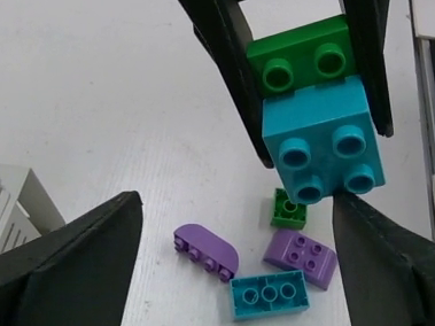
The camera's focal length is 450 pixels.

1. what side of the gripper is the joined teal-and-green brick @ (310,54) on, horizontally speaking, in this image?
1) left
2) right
2
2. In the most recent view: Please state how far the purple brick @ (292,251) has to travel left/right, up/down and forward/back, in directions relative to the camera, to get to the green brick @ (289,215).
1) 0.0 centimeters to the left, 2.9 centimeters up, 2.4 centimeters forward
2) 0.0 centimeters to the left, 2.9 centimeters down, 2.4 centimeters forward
1
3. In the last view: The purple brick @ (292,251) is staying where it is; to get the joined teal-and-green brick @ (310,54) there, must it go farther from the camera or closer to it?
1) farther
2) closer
1
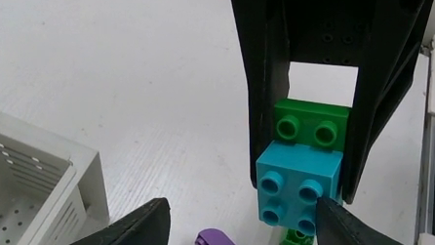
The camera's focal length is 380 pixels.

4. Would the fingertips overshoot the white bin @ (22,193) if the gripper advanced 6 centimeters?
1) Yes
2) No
2
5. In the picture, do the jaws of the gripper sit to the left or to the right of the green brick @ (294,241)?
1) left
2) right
1
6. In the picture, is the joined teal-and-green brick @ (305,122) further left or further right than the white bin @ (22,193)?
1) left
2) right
2
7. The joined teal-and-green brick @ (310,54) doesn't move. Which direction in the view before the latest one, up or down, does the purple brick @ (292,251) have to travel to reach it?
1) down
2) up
2
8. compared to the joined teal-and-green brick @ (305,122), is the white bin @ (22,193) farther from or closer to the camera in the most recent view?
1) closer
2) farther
2
